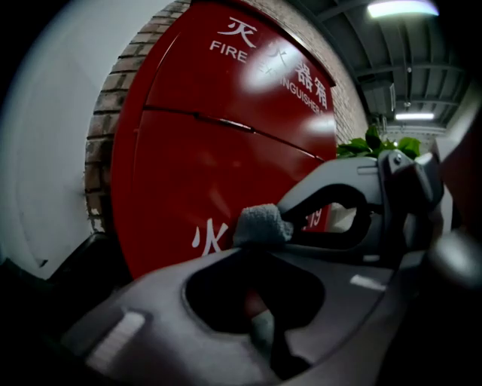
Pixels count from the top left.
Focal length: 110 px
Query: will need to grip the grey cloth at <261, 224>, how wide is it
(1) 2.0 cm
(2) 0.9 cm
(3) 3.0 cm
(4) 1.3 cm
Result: 3
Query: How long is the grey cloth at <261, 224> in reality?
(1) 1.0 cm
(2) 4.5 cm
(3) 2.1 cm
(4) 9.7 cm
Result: 2
